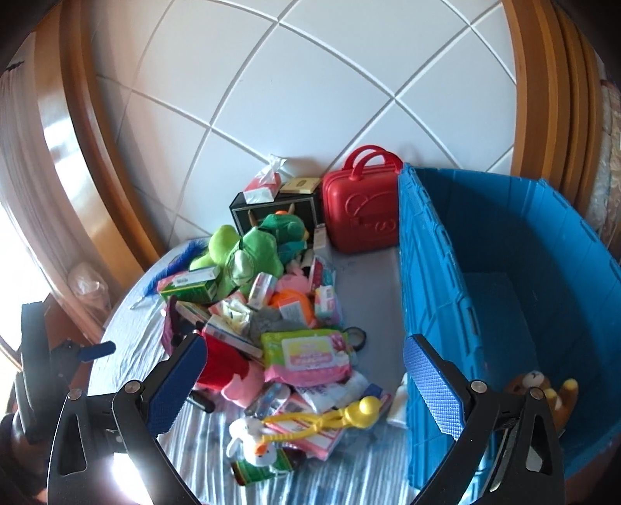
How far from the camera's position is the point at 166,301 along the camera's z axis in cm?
54.3

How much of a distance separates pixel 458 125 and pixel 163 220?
112.7cm

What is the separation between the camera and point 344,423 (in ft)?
1.043

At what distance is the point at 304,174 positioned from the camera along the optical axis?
2.437ft

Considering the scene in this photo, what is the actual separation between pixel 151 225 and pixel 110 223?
18.5 cm

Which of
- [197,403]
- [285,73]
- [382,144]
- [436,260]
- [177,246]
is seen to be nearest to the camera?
[436,260]

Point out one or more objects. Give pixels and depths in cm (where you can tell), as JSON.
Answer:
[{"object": "big blue ribbed plastic crate", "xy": [505, 280], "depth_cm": 48.4}, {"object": "small brown teddy bear", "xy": [565, 405]}, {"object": "black box", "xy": [264, 211]}, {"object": "yellow plastic tong-like toy", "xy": [330, 418], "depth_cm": 32.7}]

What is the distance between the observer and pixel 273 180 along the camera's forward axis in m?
0.661

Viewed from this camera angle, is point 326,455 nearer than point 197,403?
Yes

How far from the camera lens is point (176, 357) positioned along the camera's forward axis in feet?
0.273

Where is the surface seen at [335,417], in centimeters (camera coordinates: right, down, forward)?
(4.9, 25.5, 32.8)

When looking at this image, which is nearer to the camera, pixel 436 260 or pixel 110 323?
pixel 436 260

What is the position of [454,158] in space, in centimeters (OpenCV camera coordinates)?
(47.4, -33.1, 59.6)

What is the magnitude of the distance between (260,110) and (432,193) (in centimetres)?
54.0

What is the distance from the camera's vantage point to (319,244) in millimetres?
631

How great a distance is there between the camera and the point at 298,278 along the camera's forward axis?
1.914 feet

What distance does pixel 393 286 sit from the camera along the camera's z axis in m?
0.584

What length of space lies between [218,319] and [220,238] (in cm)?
21.6
